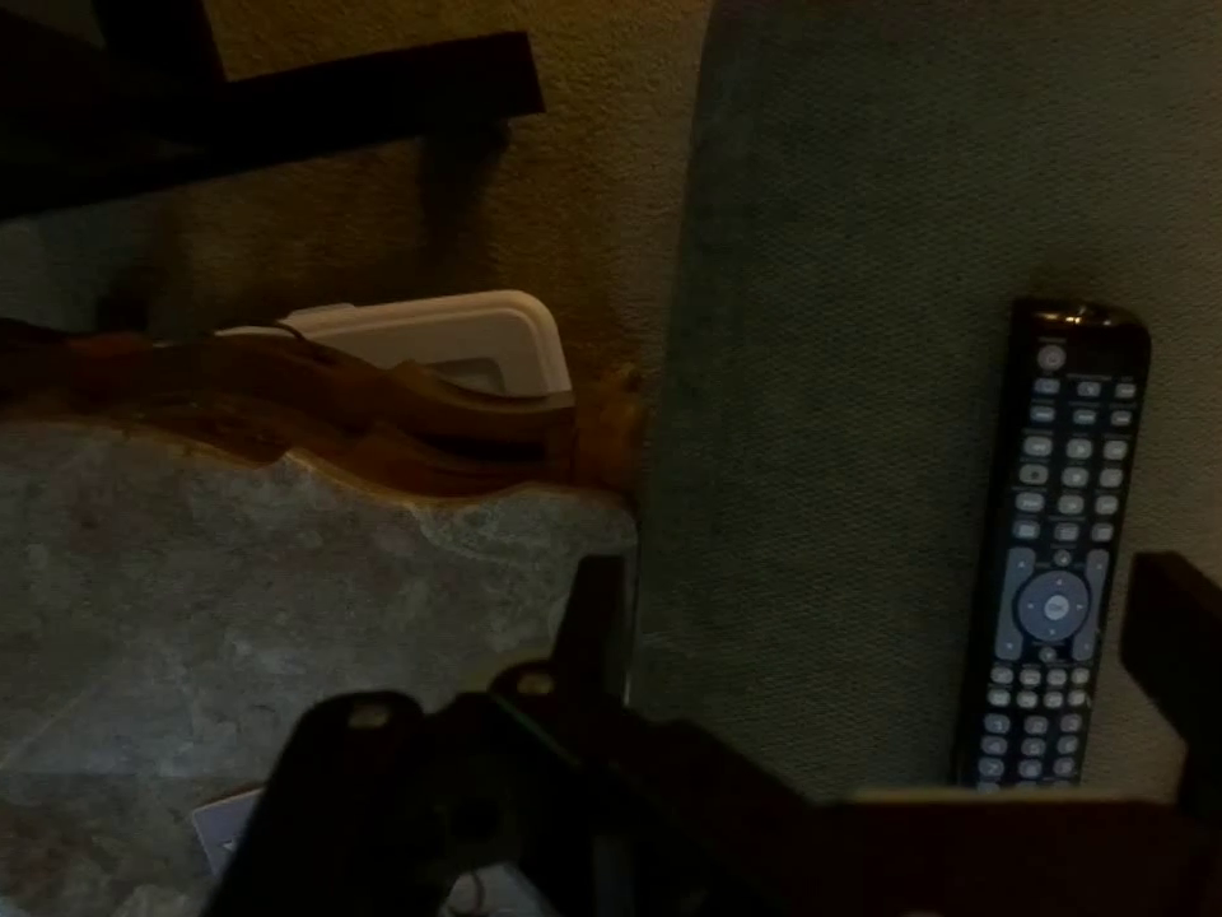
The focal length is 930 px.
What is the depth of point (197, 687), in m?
0.477
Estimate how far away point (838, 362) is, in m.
0.340
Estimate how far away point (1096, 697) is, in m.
0.368
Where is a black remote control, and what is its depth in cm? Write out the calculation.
Location: (1076, 348)
Opposite edges: (984, 539), (1115, 557)
Apparent size = √((1115 - 984)² + (557 - 539)²) = 132 px
True size ≈ 4.7 cm
Depth = focal length × true size / apparent size = 930 × 4.7 / 132 = 33.1 cm
